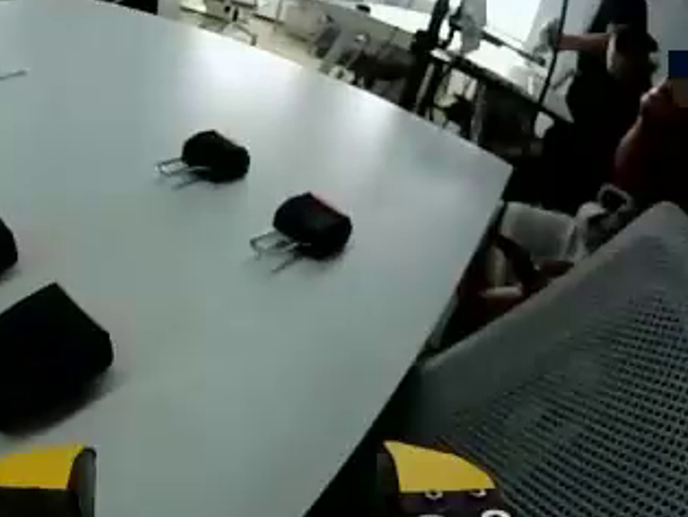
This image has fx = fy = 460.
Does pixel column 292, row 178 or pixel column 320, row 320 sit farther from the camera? Pixel column 292, row 178 is deeper.
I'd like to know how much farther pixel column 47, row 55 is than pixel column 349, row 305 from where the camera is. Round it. My estimate is 18 in.
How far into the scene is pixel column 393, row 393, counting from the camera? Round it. Pixel column 393, row 393 sits about 12 in away.
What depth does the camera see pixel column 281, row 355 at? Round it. I'd estimate 12 in.
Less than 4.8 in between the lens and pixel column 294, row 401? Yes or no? No.
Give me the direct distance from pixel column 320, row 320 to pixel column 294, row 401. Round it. 3 in or so.
